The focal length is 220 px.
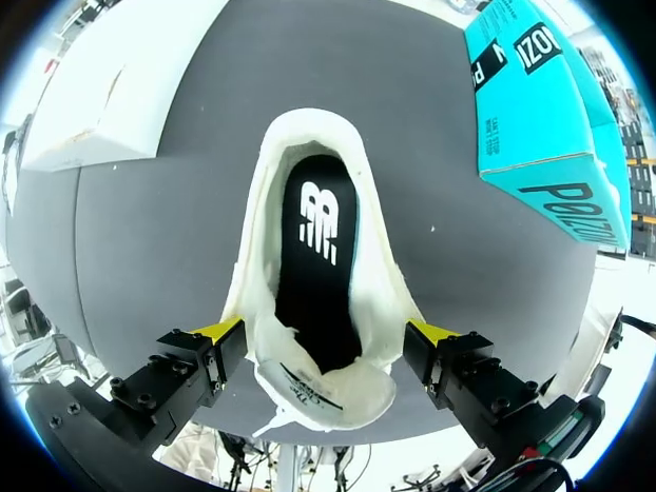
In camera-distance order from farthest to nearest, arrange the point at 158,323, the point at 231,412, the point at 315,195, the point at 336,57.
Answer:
the point at 231,412 > the point at 158,323 > the point at 336,57 > the point at 315,195

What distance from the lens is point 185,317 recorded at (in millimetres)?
206

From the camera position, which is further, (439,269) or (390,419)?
(390,419)

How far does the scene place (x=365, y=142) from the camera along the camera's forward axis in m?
0.198

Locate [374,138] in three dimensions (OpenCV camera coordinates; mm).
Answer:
(46, -105, 198)

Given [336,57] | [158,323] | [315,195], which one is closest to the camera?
[315,195]

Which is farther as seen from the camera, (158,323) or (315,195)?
(158,323)

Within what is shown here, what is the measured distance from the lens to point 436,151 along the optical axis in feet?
0.665

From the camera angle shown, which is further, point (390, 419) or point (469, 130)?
point (390, 419)

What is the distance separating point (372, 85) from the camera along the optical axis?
0.190 meters

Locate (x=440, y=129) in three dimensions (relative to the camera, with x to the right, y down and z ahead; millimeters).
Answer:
(124, -129, 200)

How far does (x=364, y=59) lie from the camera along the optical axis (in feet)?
0.606

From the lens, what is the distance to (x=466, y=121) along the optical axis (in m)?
0.200

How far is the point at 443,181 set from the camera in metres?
0.207

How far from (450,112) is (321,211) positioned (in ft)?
0.665

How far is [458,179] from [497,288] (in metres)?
0.153

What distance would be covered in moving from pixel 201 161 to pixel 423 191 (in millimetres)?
226

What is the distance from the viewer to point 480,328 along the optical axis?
0.769 feet

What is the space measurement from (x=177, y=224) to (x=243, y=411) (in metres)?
0.254

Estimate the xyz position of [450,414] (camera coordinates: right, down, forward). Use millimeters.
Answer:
(212, 291, 258)

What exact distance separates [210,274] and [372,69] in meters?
0.282

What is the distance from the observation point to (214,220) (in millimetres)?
197
